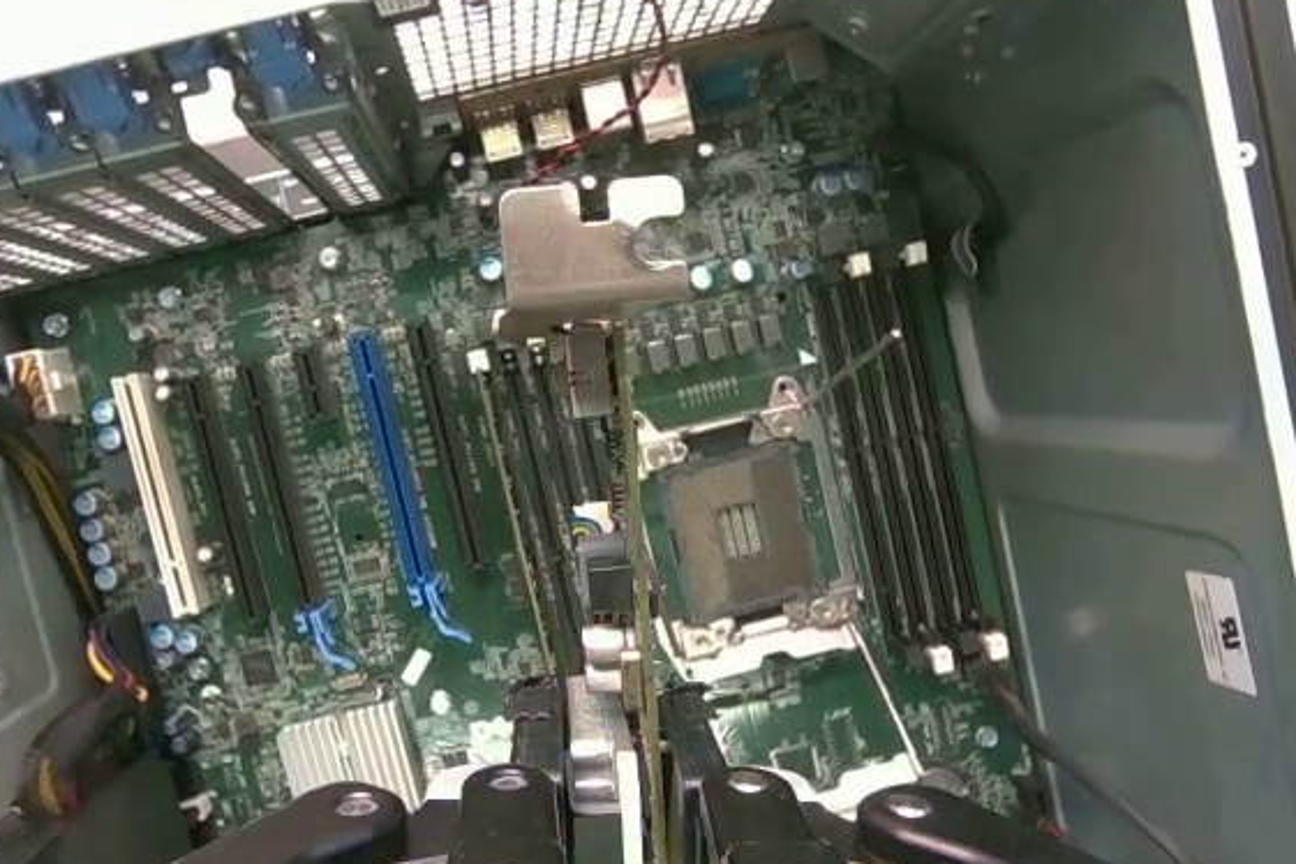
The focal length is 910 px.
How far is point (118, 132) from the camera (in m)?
0.209
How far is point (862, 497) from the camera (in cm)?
33.2
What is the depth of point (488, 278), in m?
0.324
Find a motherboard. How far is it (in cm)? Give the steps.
Pixel: (343, 500)
Opposite edges: (96, 580), (961, 417)
Apparent size = √((961 - 96)² + (580 - 417)²) = 880 px
Actual size ≈ 31.7 cm
Depth = focal length × actual size / apparent size = 910 × 31.7 / 880 = 32.8 cm
